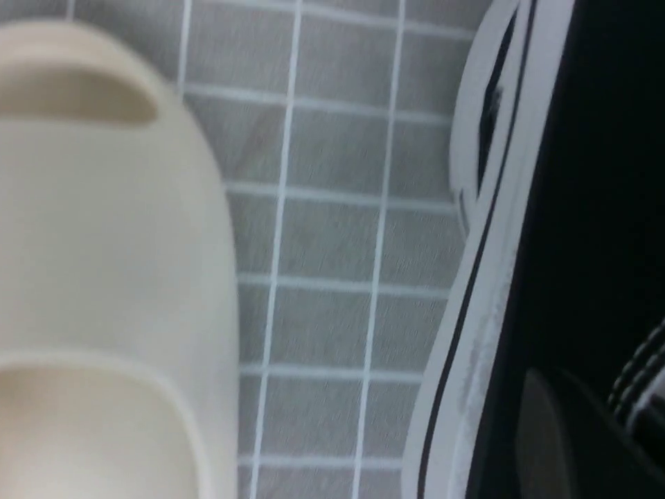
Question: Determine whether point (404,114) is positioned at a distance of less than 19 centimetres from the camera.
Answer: no

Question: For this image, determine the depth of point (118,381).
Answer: 25.8 centimetres

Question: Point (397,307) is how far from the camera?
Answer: 29.7 centimetres

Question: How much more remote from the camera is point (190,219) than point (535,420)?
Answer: 13.1 centimetres

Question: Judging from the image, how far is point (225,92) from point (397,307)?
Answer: 12.7 centimetres

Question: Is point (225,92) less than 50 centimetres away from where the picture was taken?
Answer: yes

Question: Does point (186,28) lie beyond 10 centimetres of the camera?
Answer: yes

